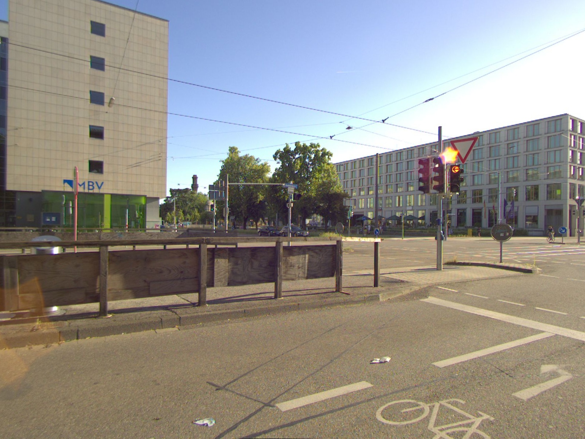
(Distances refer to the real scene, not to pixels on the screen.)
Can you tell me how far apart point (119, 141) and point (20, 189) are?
9755 mm

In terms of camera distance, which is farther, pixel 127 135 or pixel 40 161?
pixel 127 135

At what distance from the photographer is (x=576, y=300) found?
7380 mm

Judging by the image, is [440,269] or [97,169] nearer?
[440,269]

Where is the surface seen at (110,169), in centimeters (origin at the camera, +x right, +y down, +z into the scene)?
(-1841, -482, 3565)

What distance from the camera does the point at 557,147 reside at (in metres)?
73.1

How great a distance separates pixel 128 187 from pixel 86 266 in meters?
34.9

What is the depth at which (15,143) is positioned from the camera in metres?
31.4

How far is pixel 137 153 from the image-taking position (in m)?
37.0

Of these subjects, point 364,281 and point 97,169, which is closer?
point 364,281

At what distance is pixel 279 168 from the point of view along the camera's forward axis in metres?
71.6

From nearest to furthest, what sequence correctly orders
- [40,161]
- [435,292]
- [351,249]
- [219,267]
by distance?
1. [219,267]
2. [435,292]
3. [351,249]
4. [40,161]

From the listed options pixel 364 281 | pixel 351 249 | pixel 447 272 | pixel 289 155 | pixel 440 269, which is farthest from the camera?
pixel 289 155

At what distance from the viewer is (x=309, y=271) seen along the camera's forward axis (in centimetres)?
695

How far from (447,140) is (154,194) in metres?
33.2

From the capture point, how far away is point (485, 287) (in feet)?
28.3

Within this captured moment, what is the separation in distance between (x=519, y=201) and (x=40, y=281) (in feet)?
296

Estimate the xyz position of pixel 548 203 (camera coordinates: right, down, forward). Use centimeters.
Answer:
(5099, -295, 7432)

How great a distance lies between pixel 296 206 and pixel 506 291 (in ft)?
194

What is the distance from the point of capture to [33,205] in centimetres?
3234

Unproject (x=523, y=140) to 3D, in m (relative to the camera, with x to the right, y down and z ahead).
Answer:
(48.59, -15.98, 78.53)

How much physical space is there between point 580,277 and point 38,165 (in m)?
38.9

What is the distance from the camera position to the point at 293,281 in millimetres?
8218
